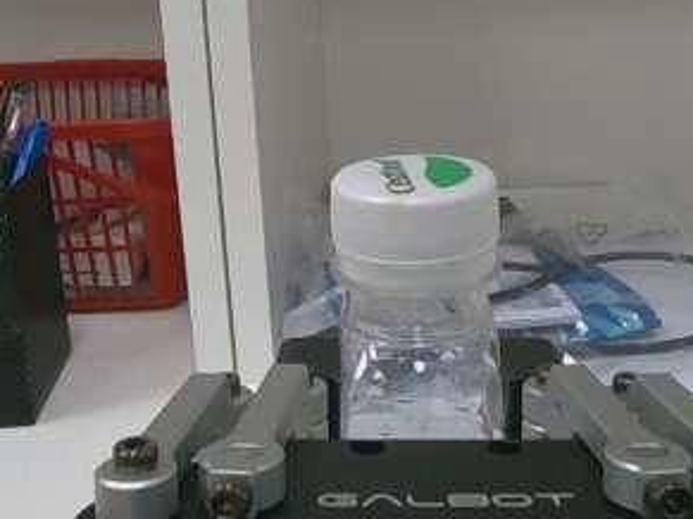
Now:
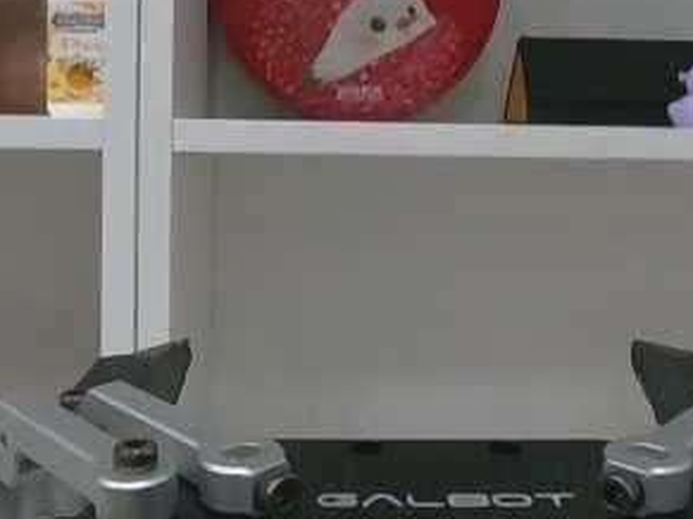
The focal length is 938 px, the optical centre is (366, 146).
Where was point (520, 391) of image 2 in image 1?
out of view
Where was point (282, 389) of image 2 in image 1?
[404, 29]
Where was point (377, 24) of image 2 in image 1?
out of view
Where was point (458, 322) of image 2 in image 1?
out of view
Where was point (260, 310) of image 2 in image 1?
out of view
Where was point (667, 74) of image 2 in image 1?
out of view
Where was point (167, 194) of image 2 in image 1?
out of view
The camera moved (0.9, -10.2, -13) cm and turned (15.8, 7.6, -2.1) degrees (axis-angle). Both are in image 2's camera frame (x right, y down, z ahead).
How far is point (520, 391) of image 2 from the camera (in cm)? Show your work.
Match in image 1: out of view, so can't triangulate
Depth ≈ 77.5 cm
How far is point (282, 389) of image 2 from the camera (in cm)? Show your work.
Match in image 1: (404, 29)
Lens distortion: small
Corrected for the turn = (404, 29) rotated by (-15.8, -7.6, 2.1) degrees = (278, 289)
Shift in y = 289 - 389 = -100 px
Pixels from centre = 289 - 146 = 143 px
Depth = (focal length · move down - pixels from centre · move ahead) / shift = (938 · (-10.2) - 143 · (-13)) / (-100) = (-9567.6 - (-1859)) / (-100) = -7708.6 / (-100) = 77.1 cm
